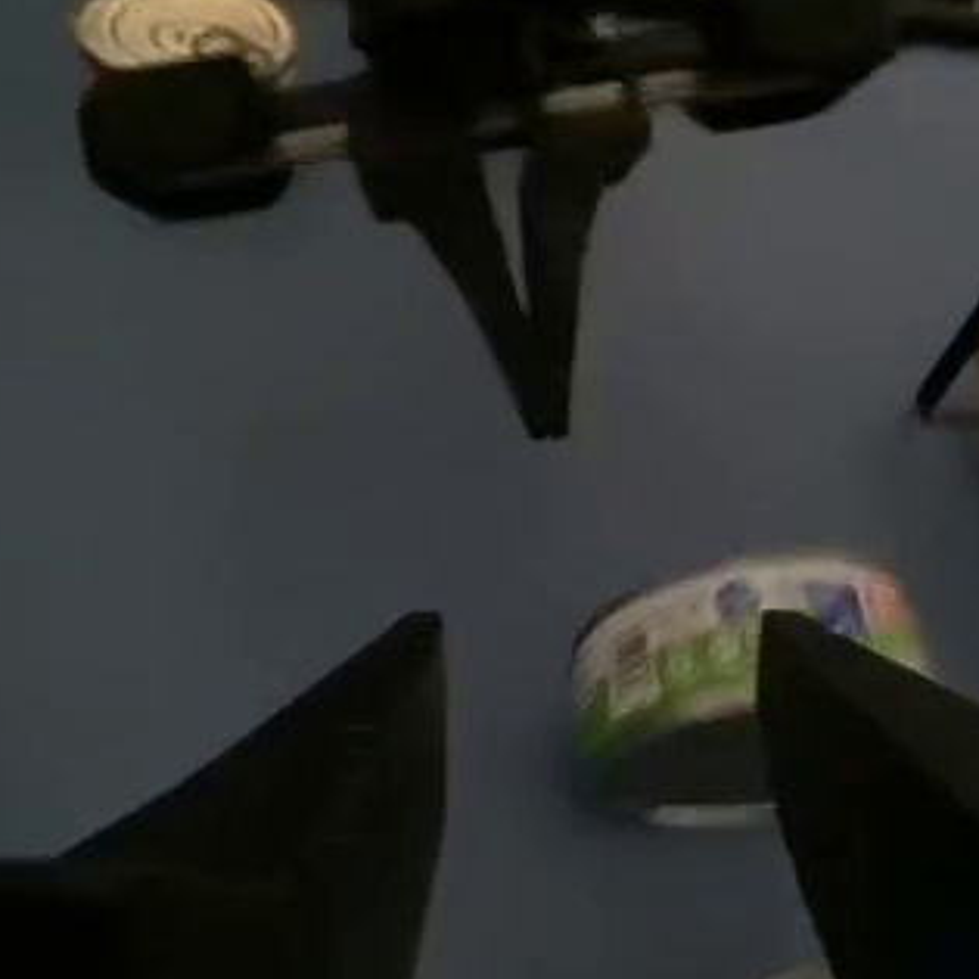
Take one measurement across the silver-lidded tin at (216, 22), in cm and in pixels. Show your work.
Real size ≈ 8.2 cm
Endpoints: (76, 12), (293, 28)
Size in the image = √((293 − 76)² + (28 − 12)²) = 218 px
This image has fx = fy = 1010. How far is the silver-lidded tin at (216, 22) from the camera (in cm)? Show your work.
Distance = focal length × real size / size in the image = 1010 × 8.2 / 218 = 38.0 cm
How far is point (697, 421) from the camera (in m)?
0.36
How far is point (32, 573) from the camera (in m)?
0.28
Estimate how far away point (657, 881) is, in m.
0.26
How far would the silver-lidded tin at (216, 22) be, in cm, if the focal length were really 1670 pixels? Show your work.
Distance = focal length × real size / size in the image = 1670 × 8.2 / 218 = 62.8 cm
